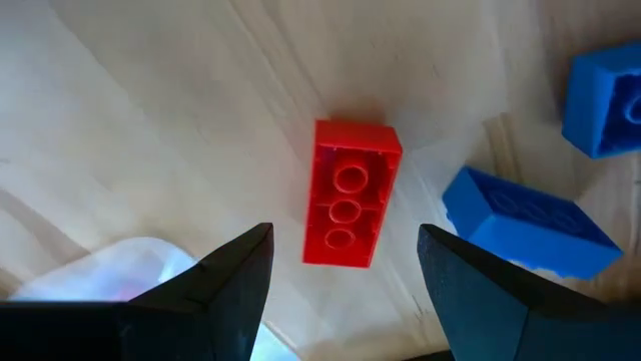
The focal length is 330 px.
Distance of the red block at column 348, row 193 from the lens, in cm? Somewhere near 12.7 centimeters.
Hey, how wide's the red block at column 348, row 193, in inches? Looks like 1.2 inches.
